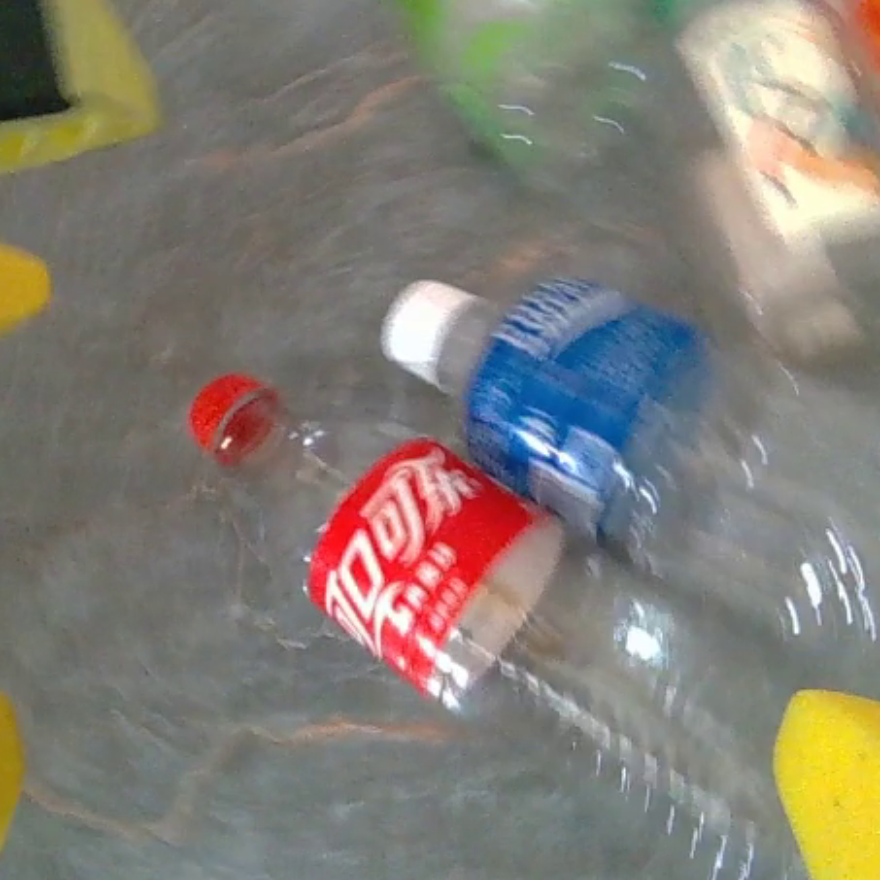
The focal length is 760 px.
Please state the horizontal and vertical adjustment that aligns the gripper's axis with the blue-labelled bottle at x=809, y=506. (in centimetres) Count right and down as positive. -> (+12.0, +4.1)
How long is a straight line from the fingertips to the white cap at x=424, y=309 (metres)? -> 0.160
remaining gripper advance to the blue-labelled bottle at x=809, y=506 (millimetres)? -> 122
